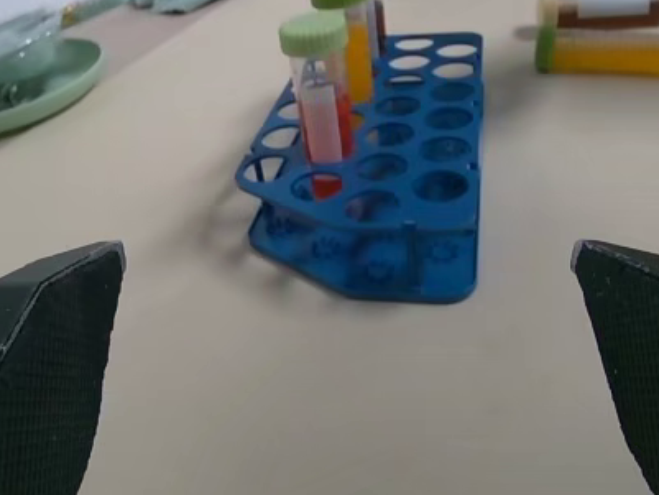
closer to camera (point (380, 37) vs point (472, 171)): Point (472, 171)
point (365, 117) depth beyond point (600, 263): 28.5 centimeters
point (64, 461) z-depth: 7.7 centimeters
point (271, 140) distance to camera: 43.3 centimeters
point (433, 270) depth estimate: 32.9 centimeters
